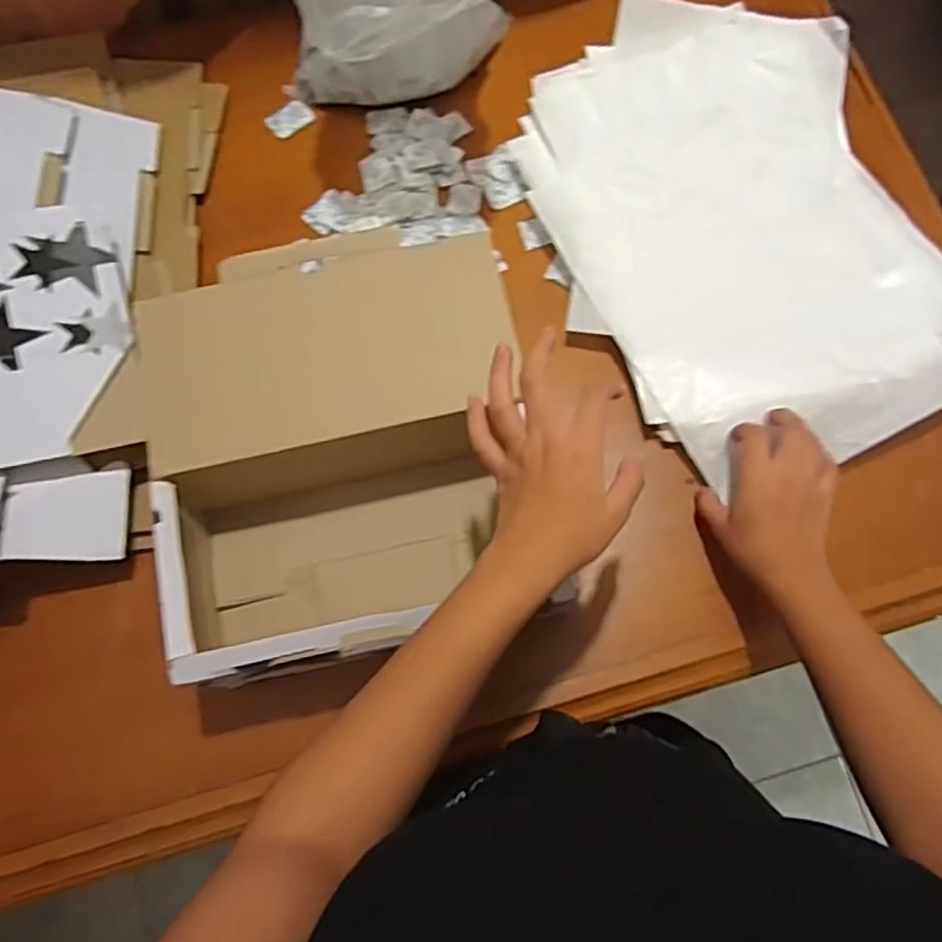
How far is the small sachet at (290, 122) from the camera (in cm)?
72.2
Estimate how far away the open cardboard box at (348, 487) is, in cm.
59.1
